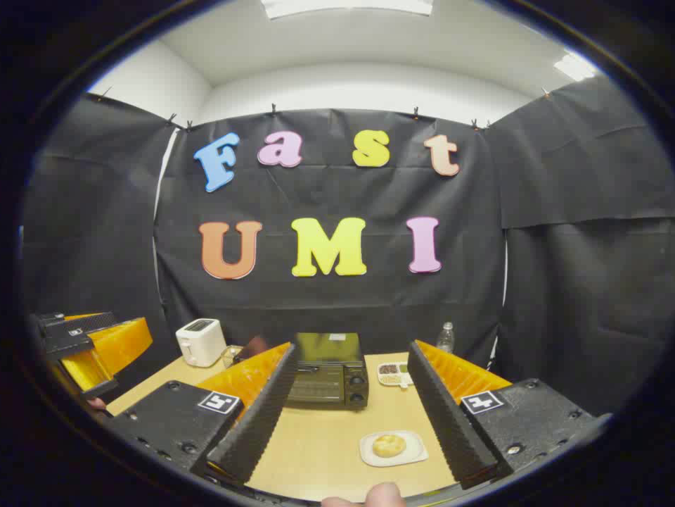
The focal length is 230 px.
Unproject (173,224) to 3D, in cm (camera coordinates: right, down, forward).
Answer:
(-79.6, -16.0, 87.3)

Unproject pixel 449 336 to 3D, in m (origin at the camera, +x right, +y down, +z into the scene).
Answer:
(0.375, 0.319, 0.647)

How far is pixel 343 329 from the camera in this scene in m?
1.02

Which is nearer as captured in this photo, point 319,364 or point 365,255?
point 319,364

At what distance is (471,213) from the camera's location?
1085mm

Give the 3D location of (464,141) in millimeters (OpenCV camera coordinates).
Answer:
(844, -871, 1181)

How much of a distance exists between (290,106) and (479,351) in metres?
1.99

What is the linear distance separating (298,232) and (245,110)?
0.94 meters

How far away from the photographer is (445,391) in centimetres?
7.6

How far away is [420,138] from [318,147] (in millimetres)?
649

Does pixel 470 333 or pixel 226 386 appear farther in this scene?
pixel 470 333

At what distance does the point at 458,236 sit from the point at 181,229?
1408mm

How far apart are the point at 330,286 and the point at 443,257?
594 mm

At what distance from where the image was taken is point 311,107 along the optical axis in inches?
45.75

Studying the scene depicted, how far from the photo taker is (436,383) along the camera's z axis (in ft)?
0.28

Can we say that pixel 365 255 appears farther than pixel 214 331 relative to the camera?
Yes

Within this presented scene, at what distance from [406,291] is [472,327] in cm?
44.0

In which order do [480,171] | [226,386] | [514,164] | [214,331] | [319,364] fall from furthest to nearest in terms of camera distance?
1. [480,171]
2. [514,164]
3. [214,331]
4. [319,364]
5. [226,386]

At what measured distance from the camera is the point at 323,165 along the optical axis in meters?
1.13

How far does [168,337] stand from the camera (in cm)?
76.7

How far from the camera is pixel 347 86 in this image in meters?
1.22

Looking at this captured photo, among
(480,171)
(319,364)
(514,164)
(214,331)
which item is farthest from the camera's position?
(480,171)

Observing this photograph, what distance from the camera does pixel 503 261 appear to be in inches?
40.07
